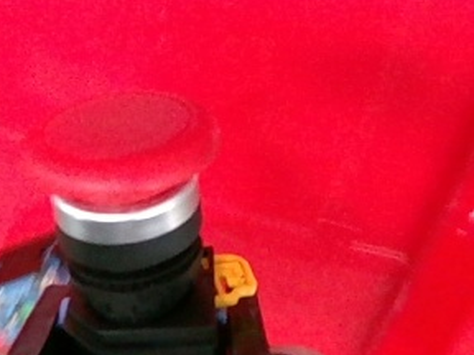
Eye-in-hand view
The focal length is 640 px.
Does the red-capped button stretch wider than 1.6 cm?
Yes

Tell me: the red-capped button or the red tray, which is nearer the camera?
The red-capped button

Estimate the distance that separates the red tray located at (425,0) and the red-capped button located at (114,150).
12.2 cm

